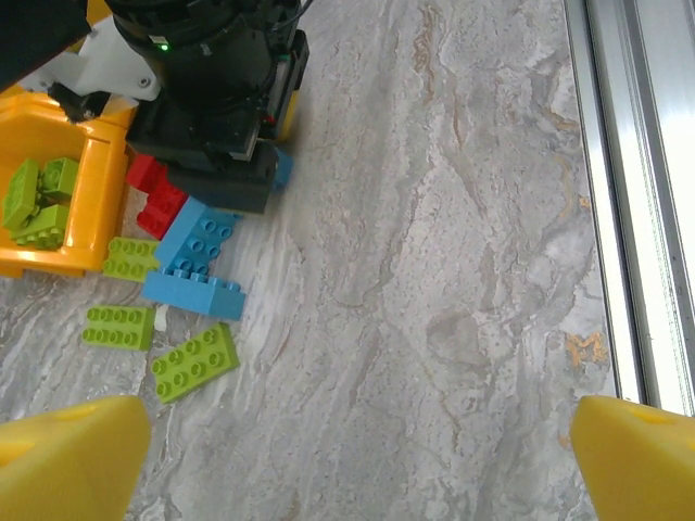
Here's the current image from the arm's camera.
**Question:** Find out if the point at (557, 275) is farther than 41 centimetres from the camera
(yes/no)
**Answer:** no

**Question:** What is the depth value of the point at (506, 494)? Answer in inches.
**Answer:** 7.9

